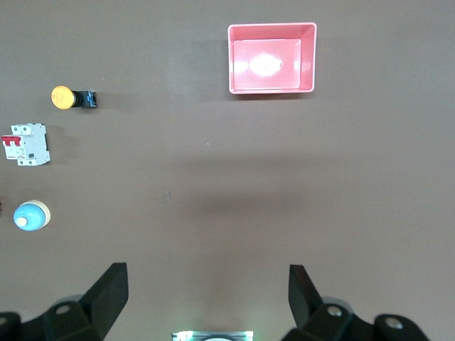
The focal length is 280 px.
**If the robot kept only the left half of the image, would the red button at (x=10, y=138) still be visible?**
Yes.

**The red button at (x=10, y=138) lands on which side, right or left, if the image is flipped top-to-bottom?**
Left.

